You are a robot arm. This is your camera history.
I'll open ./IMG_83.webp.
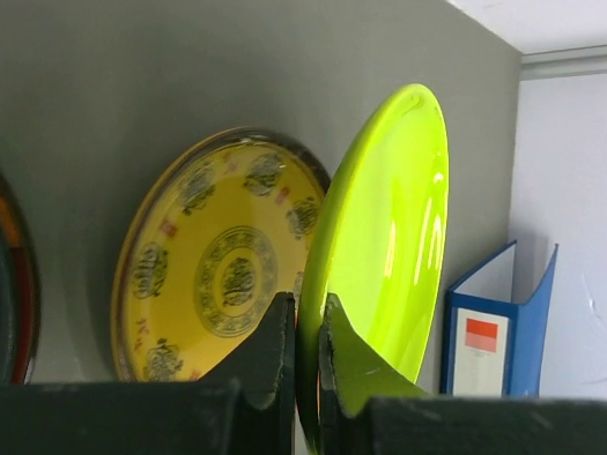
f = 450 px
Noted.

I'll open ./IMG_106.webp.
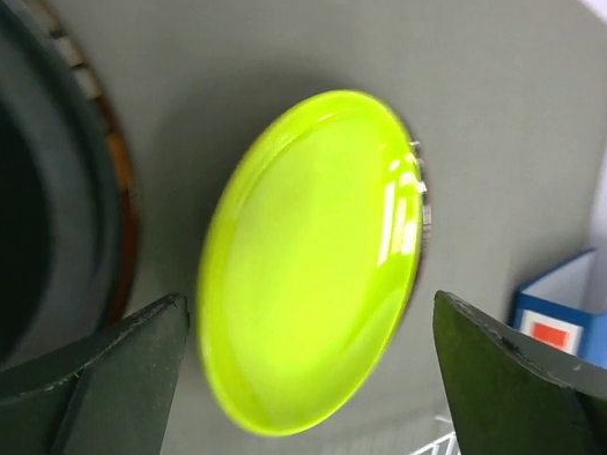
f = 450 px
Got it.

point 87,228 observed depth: 5 inches
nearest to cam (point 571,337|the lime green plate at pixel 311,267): the lime green plate at pixel 311,267
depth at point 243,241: 7 inches
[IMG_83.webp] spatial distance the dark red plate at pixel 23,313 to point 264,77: 6 inches
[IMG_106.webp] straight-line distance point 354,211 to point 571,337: 12 inches
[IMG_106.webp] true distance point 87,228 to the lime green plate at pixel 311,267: 4 inches
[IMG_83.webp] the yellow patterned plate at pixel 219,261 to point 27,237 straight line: 4 inches
